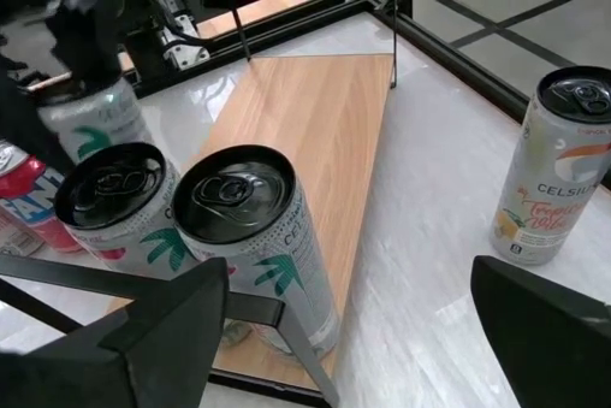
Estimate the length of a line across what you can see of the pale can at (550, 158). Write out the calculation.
Real size ≈ 6.0 cm
Edge pixels: (519, 139), (597, 186)
Size in the image = √((597 − 519)² + (186 − 139)²) = 91 px
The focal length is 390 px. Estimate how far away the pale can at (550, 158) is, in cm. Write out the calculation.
Distance = focal length × real size / size in the image = 390 × 6.0 / 91 = 25.7 cm
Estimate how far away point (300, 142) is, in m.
0.411
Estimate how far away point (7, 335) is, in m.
0.377
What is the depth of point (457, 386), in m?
0.284
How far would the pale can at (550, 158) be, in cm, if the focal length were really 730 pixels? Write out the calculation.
Distance = focal length × real size / size in the image = 730 × 6.0 / 91 = 48.1 cm
